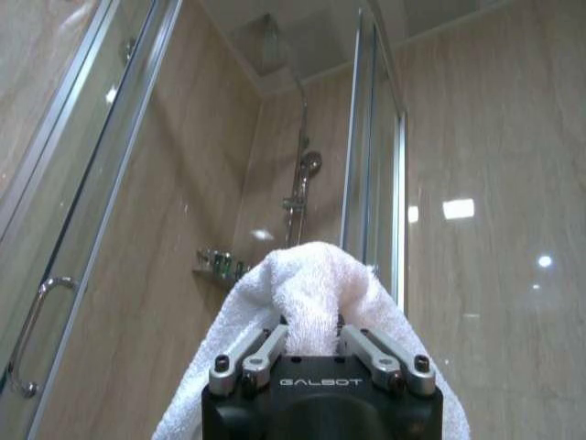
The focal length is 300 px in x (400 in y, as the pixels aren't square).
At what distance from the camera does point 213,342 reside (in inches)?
8.31

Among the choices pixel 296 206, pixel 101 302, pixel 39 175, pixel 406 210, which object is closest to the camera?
pixel 39 175

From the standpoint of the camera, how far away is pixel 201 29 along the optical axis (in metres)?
1.425

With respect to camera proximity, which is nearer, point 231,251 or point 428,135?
point 428,135

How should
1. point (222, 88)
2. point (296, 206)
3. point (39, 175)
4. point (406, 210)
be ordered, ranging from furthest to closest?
1. point (222, 88)
2. point (296, 206)
3. point (406, 210)
4. point (39, 175)

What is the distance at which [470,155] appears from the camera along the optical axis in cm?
109.0

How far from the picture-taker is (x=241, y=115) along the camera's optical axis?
64.25 inches

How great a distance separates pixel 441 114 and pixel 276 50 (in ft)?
2.334

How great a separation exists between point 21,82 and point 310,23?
106.0cm

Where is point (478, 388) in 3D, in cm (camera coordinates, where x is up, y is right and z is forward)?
(-35.3, 52.6, 85.4)

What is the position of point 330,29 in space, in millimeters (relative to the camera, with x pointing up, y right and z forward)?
(673, 163, 1374)

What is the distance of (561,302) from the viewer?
2.702 feet

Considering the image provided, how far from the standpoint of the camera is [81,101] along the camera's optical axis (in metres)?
0.928

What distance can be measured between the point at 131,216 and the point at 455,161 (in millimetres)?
1209

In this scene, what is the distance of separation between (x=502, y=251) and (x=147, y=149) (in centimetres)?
127.9

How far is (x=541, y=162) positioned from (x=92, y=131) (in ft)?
4.728

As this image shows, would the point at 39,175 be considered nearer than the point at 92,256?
No

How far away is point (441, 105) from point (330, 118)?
1.628 ft

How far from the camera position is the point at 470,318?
3.026 ft

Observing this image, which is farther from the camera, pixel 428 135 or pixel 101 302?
pixel 428 135

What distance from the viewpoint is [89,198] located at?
0.589 m

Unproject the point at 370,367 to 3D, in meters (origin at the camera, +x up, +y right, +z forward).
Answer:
(-0.049, 0.034, 0.136)

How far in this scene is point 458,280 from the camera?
3.201ft
